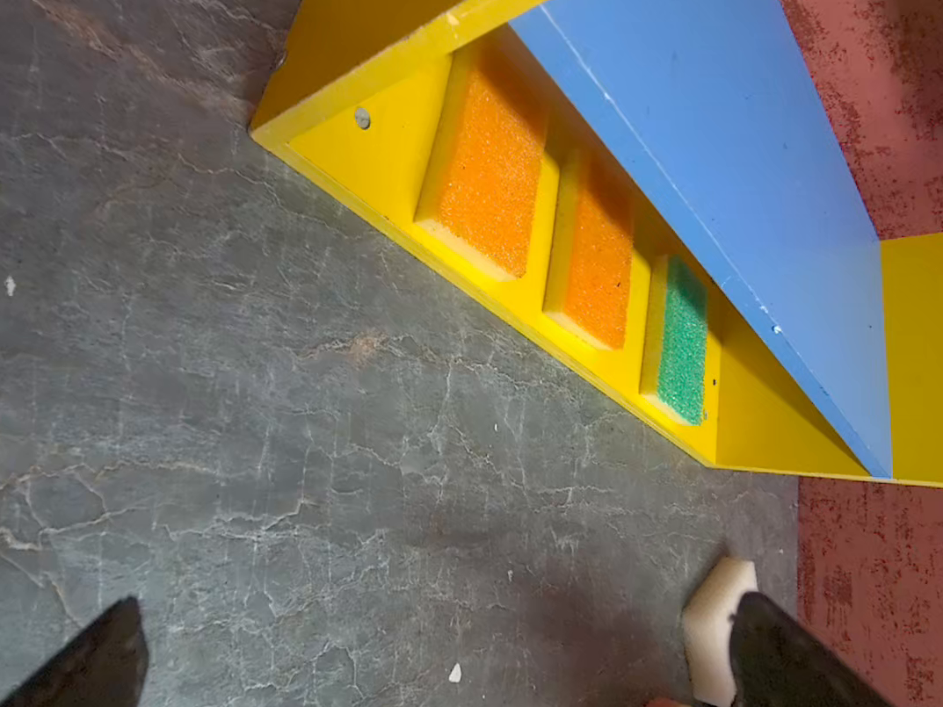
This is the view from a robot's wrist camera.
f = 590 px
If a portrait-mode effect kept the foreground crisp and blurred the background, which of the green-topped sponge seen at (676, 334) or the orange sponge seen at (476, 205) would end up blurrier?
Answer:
The green-topped sponge
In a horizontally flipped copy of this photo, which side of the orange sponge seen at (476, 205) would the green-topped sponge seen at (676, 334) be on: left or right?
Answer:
Left
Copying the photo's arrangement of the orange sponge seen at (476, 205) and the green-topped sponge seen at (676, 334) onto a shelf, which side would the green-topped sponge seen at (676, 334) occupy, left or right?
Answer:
Right
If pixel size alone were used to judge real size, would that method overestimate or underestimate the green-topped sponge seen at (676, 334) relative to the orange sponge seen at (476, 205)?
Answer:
Underestimate
